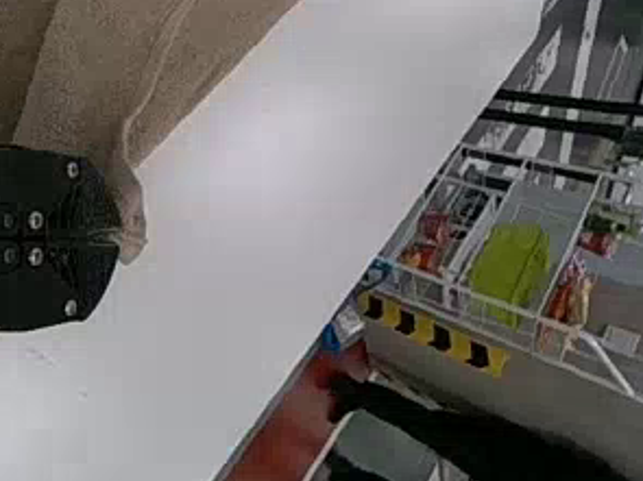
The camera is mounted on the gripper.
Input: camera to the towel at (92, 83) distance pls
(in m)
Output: Approximately 0.273 m.
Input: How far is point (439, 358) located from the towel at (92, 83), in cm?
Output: Approximately 252.7 cm.
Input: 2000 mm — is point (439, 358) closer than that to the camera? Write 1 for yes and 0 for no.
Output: 0
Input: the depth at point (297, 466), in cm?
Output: It's about 272.8 cm away.
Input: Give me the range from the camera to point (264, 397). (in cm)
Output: Approximately 57.1 cm.
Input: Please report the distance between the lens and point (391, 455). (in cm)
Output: 412.7 cm.
